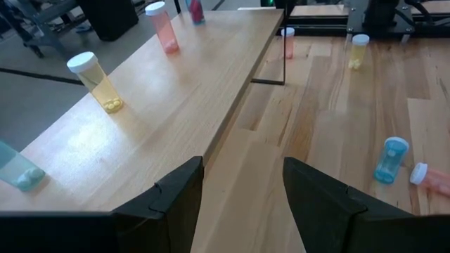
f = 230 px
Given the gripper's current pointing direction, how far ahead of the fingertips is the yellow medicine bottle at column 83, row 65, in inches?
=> ~4.8 in
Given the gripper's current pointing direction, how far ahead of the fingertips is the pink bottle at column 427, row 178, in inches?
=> ~5.4 in
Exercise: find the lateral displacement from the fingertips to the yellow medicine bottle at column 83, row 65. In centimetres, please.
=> 14.5 cm to the left
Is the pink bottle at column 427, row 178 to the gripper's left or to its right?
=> Right
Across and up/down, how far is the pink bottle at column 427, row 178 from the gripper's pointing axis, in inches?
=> 9.0 in to the right, then 3.6 in down
